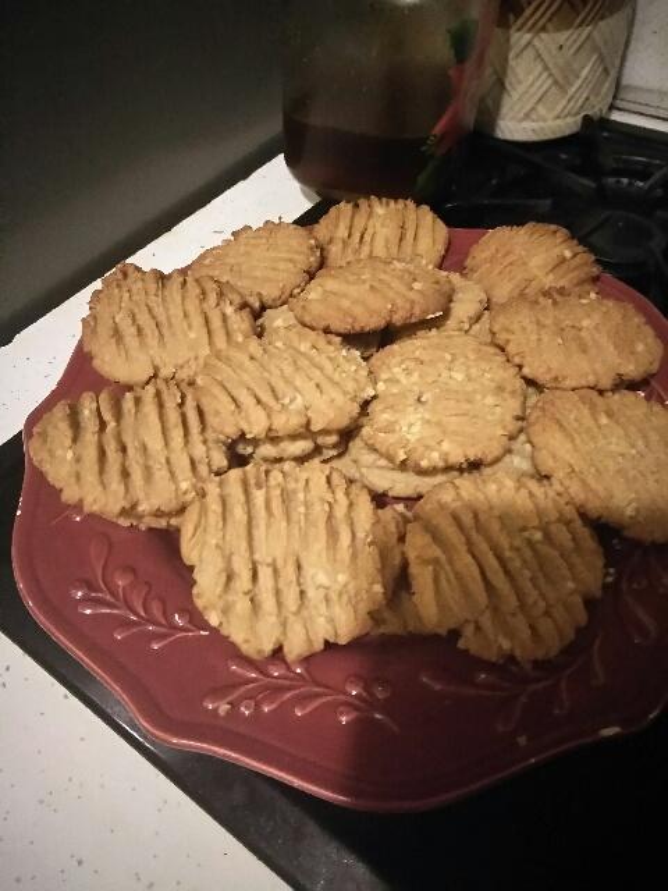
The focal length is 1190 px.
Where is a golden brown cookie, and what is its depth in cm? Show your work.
Pixel: (284, 558)
Edge pixels: (198, 499), (370, 623)
Apparent span = sqrt((370 - 198)^2 + (623 - 499)^2) = 212 px
Physical span: about 7.2 cm
Depth = focal length * physical span / apparent span = 1190 * 7.2 / 212 = 40.4 cm
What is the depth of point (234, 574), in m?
0.40
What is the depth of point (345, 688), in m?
0.39
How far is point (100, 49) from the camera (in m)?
0.53
